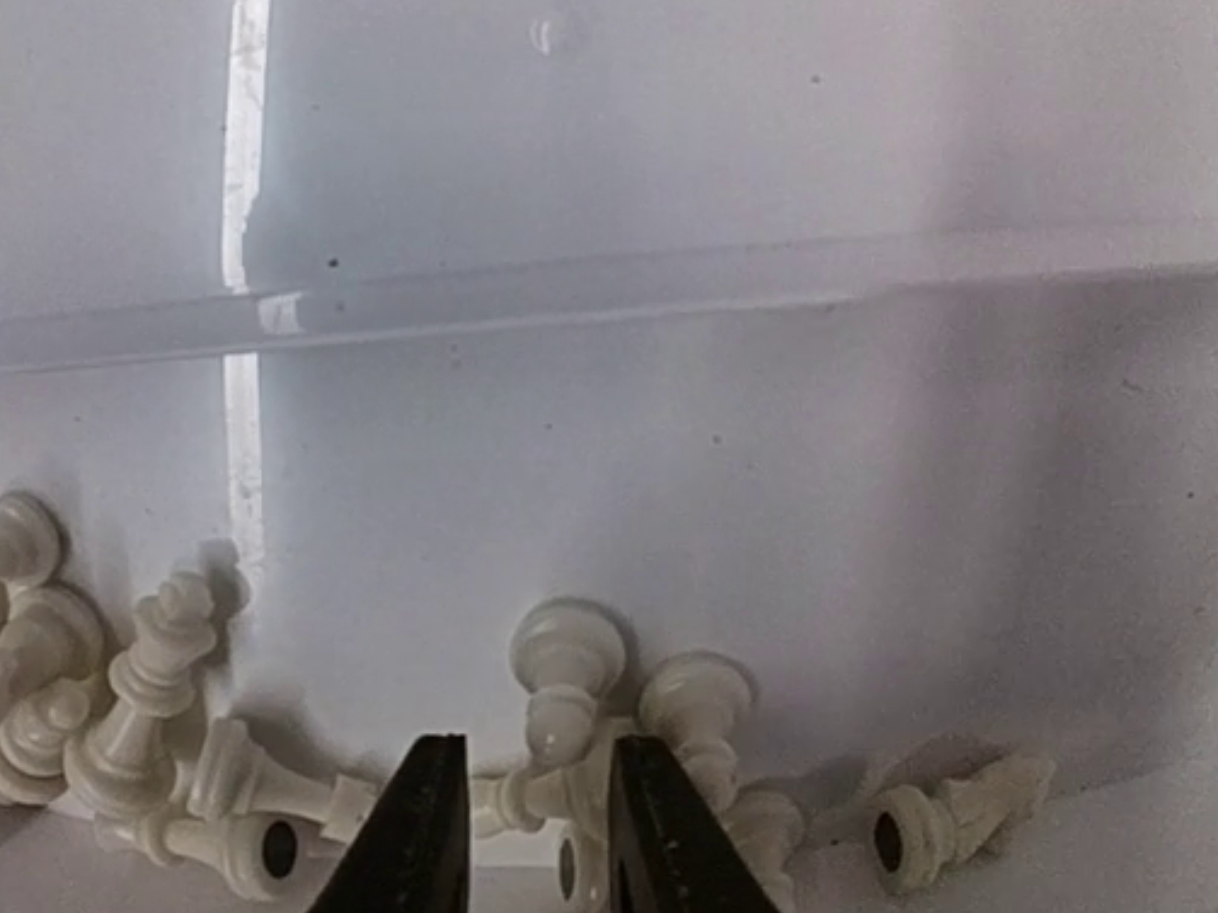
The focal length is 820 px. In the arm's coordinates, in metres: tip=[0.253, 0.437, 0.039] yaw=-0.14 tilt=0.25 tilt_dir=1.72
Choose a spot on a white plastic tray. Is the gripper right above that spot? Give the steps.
White plastic tray: pixel (742, 180)
Spot straight below the gripper: (544, 738)
Offset right in the picture ≈ 0.024 m
Offset up in the picture ≈ 0.071 m
Picture right, in the arm's axes = (cos(yaw), sin(yaw)) = (cos(-0.14), sin(-0.14)) = (0.990, -0.140)
Picture up, in the arm's axes = (-sin(yaw), cos(yaw)) = (0.140, 0.990)
Move = offset right · picture right + offset up · picture up = 0.024 · (0.990, -0.140) + 0.071 · (0.140, 0.990) = (0.034, 0.067) m
Goal = tip + move = (0.253, 0.437) + (0.034, 0.067) = (0.287, 0.504) m
Length of the move = √(0.034² + 0.067²) = 0.075 m
Lined up (within 0.02 m)? 0.075 ≥ 0.02, so no
